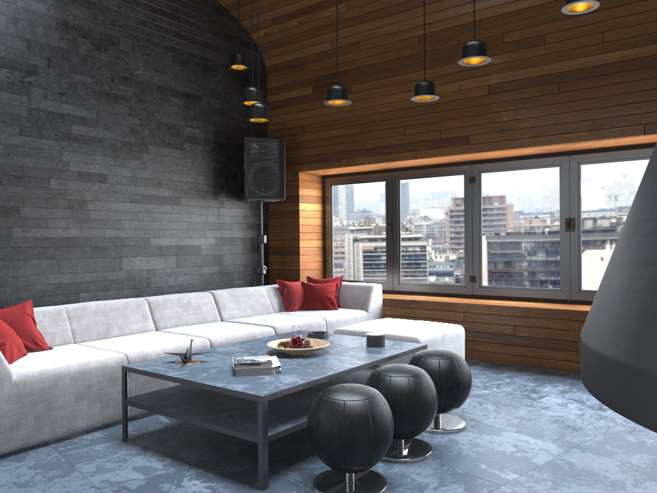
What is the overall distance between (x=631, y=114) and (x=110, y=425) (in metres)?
4.50

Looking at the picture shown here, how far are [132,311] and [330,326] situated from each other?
176cm

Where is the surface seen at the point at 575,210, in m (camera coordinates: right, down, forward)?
(2.29, -0.32, 5.27)

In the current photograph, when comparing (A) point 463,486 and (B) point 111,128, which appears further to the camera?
(B) point 111,128

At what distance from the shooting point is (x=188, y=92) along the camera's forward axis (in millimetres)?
6050

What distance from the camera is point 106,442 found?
10.6 feet

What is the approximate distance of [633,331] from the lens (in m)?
0.90

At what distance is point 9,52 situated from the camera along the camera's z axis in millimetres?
4614

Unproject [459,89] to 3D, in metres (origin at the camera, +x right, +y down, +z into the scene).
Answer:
(1.26, -1.50, 5.47)

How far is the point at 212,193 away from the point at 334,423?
4278 mm

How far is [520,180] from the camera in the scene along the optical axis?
5.60 m

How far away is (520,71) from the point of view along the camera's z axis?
5121 millimetres

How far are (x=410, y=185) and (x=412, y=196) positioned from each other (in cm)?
13

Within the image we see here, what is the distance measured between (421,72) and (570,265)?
2372 mm

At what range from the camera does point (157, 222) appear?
5738 millimetres

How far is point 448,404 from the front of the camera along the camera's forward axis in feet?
10.9

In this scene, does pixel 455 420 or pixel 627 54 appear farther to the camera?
pixel 627 54

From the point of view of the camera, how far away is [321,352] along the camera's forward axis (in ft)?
11.9

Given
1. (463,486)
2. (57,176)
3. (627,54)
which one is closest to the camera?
(463,486)

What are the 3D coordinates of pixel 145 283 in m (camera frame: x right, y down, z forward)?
(-1.81, 0.38, 5.62)

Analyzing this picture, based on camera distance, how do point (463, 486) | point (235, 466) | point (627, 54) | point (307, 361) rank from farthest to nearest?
point (627, 54) > point (307, 361) > point (235, 466) > point (463, 486)

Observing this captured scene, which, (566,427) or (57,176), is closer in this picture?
(566,427)

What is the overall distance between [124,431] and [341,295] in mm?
3095
